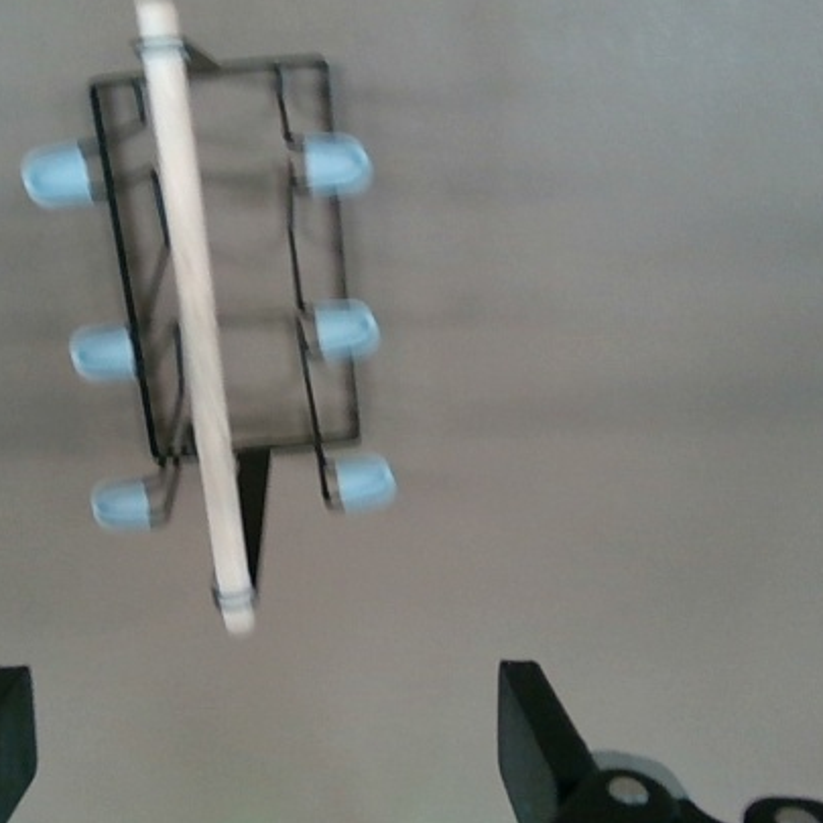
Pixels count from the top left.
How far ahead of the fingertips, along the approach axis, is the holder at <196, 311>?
13 cm

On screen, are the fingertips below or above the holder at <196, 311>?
below

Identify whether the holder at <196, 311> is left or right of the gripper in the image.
left

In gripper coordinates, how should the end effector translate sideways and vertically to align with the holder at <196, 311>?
left by 3 cm and up by 8 cm

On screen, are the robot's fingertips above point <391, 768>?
yes

